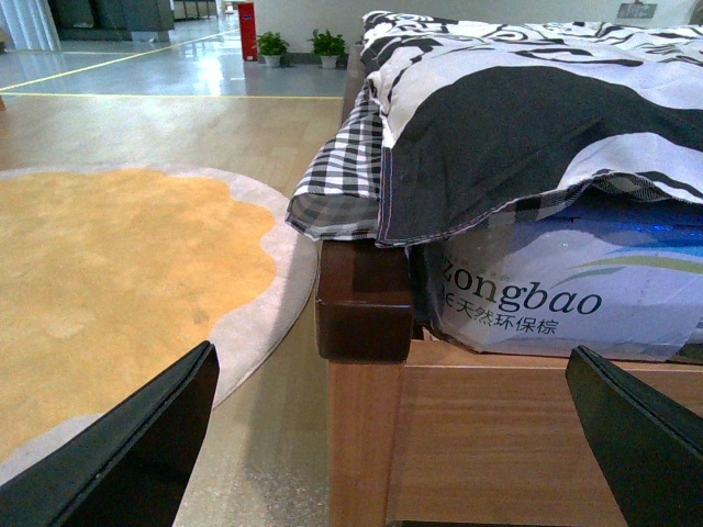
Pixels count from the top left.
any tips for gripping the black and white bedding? pinch a loose edge, lift gently
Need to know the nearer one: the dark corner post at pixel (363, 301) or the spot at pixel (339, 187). the dark corner post
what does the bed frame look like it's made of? It looks like wood.
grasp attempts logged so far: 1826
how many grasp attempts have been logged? 1826 attempts
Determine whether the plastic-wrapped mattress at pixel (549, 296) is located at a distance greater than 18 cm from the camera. yep
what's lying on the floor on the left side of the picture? A rounded yellow rug with a pale border.
